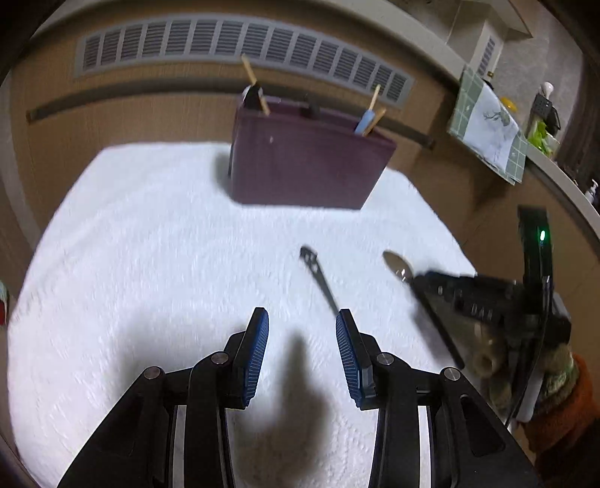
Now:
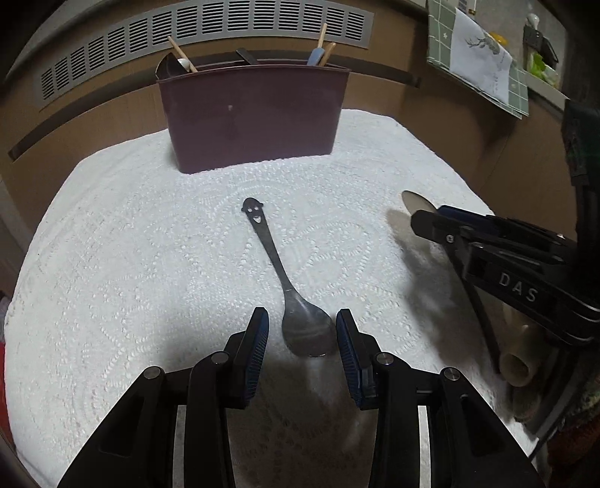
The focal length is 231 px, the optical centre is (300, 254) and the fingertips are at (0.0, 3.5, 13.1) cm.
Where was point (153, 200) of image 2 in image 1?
[208, 226]
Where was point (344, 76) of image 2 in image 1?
[391, 150]
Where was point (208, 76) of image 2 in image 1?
[282, 123]
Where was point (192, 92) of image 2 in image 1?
[264, 133]
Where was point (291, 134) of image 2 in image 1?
[337, 190]
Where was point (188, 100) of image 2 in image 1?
[259, 139]
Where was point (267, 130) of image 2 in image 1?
[320, 183]
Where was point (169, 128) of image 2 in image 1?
[234, 158]
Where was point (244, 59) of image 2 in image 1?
[309, 109]
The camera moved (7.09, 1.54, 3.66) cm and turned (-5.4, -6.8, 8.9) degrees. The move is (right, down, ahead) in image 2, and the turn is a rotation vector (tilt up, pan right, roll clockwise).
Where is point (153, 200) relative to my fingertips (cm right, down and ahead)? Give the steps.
Match in image 1: (208, 226)
Lens distortion: too large to triangulate
Estimated depth: about 18.2 cm
Right of the camera: about -13.9 cm
Down from the camera: about -5.1 cm
Offset = (right, down, depth) - fingertips = (-13.9, -5.1, 18.2) - (0.0, 3.5, 13.1) = (-13.9, -8.6, 5.1) cm
Between the fingers? no
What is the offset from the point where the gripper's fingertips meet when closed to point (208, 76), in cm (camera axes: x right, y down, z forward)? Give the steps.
Match in image 1: (282, 123)
Lens distortion: too large to triangulate
Estimated depth: about 14.0 cm
Right of the camera: about -7.8 cm
Down from the camera: about -14.9 cm
Offset = (right, down, depth) - fingertips = (-7.8, -14.9, 14.0) - (0.0, 3.5, 13.1) = (-7.8, -18.4, 0.9) cm
Between the fingers? no
